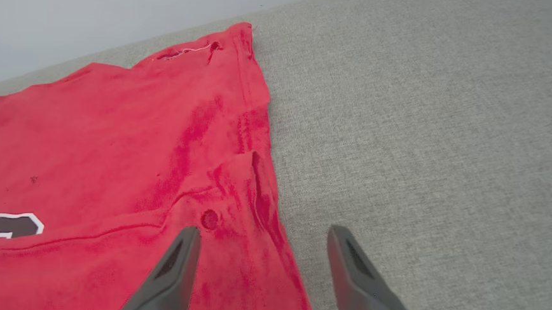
Estimate the true distance between the surface at [41, 107] and the surface at [140, 147].
roughly 12.3 cm
Give me the depth of the surface at [79, 6].
roughly 38.9 cm
Estimate the camera's range to the surface at [63, 239].
roughly 15.4 cm
Guess how far the surface at [41, 107] is from the lens.
roughly 24.8 cm
Work out how far the surface at [140, 147] is from the camera's viewpoint.
roughly 19.8 cm
